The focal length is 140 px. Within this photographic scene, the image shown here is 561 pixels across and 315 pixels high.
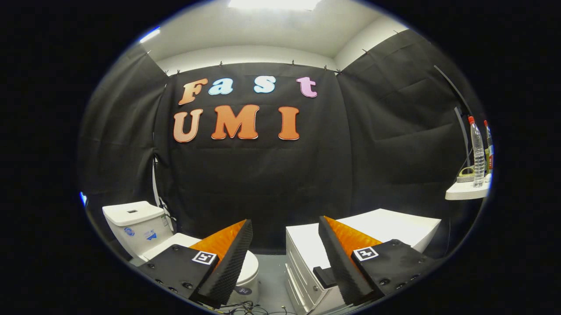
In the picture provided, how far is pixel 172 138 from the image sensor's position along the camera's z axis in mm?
1144

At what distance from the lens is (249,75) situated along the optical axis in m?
1.21

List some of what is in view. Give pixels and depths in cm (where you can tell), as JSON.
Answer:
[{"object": "white drawer cabinet", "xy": [394, 228], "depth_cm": 39.7}, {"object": "white shelf", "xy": [466, 191]}]

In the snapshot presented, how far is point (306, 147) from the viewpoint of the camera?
1222mm

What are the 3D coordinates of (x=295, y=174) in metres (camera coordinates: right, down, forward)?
(0.091, 0.111, 1.210)

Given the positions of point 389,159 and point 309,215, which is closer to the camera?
point 389,159

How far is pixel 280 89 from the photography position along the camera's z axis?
1.23 meters

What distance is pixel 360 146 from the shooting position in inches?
47.33

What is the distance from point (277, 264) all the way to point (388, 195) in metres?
1.21

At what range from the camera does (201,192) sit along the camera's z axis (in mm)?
1170

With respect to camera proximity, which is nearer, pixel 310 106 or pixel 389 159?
pixel 389 159

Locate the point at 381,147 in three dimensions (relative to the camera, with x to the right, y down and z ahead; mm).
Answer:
(803, -155, 995)

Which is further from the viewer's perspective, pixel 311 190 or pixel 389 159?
pixel 311 190

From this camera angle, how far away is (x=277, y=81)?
1.23m

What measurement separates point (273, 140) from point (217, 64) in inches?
56.35

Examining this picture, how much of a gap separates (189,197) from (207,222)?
35.1cm

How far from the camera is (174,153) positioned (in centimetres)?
114.9

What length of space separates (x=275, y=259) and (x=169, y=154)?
5.469 feet
